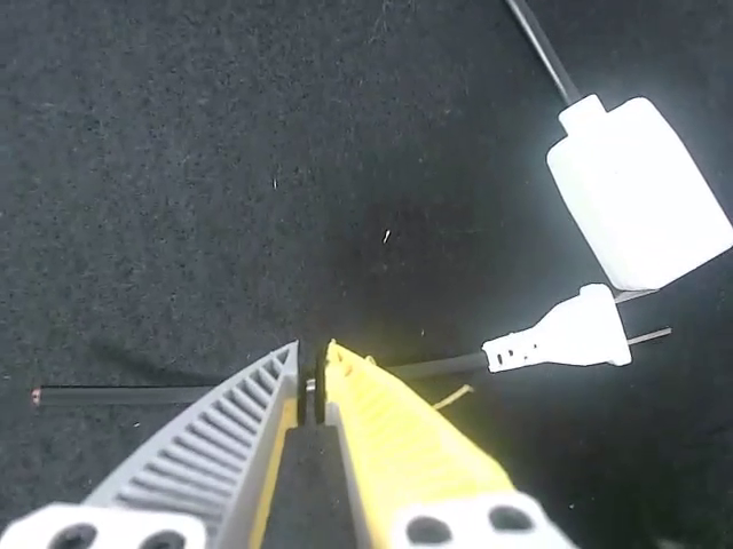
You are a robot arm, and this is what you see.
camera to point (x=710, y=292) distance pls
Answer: About 15.2 centimeters
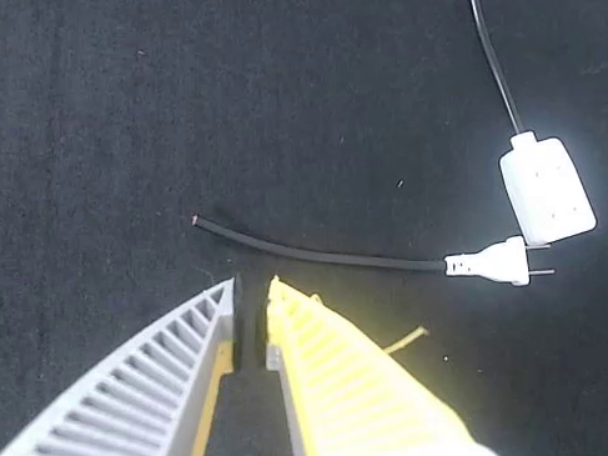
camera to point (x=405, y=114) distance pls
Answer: About 28.9 centimeters
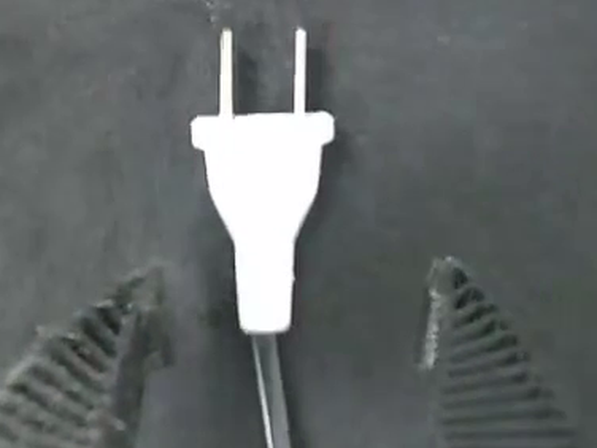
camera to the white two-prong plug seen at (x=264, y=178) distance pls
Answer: About 12.8 centimeters
